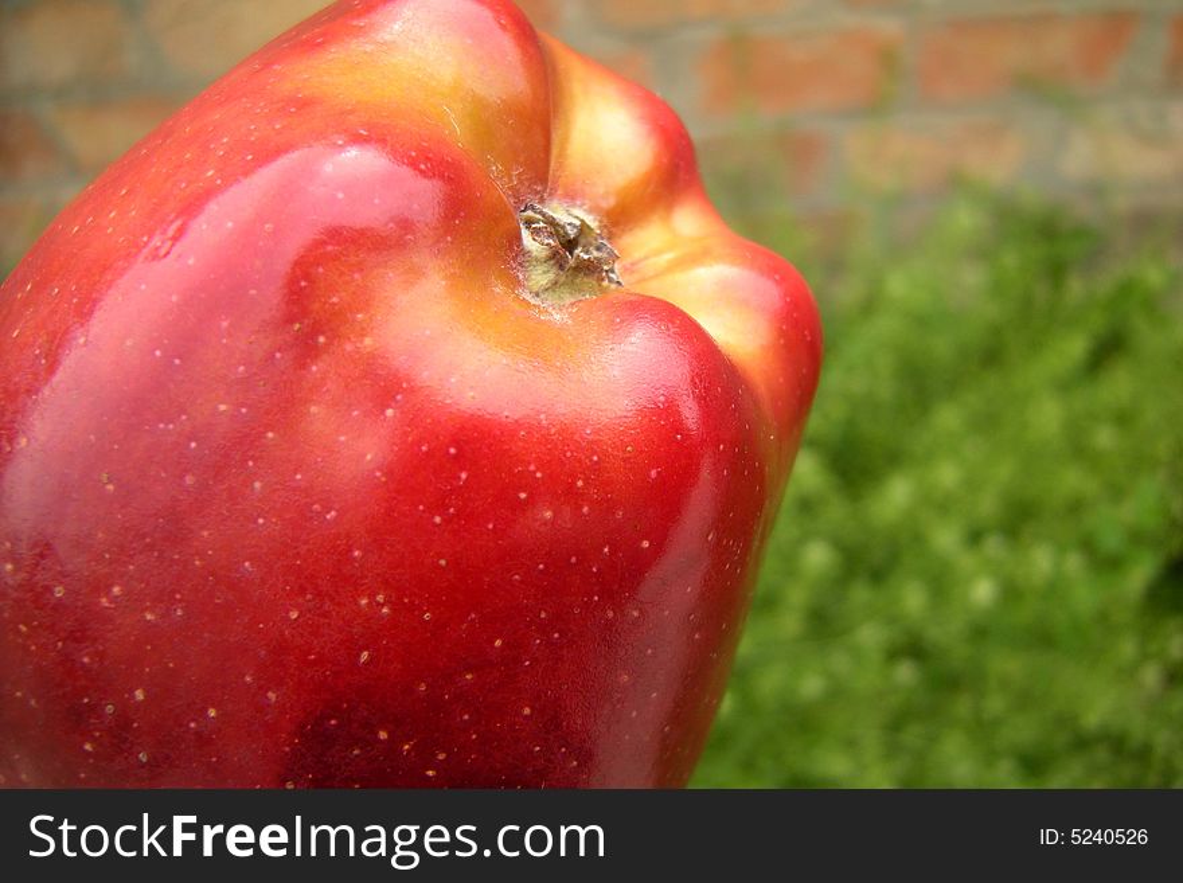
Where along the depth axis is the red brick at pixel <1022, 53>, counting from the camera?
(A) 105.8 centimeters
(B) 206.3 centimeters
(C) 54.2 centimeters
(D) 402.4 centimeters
(B)
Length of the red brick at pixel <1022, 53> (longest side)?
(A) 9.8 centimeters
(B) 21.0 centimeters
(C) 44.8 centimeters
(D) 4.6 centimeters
(B)
